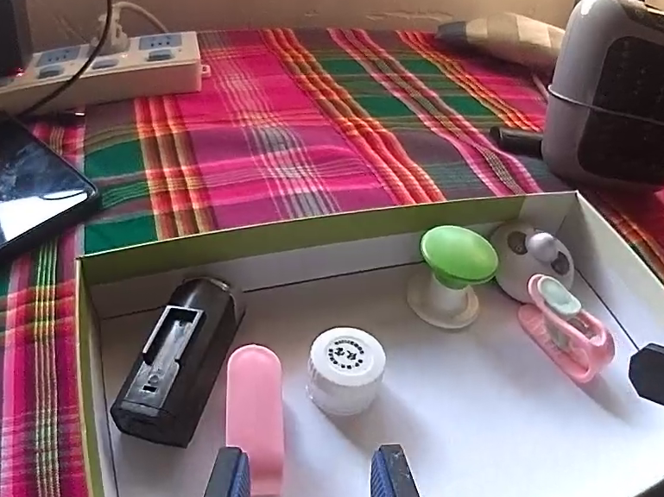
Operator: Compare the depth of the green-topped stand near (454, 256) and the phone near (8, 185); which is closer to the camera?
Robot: The green-topped stand is nearer the lens.
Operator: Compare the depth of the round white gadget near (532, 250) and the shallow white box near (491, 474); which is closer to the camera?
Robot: The shallow white box is nearer the lens.
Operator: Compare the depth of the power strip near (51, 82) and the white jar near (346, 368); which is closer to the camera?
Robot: The white jar is nearer the lens.
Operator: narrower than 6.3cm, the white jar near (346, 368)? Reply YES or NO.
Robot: YES
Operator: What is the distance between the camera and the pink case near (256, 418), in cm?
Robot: It's about 16.1cm away.
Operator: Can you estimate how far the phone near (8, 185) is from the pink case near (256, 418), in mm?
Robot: The distance is about 207mm.
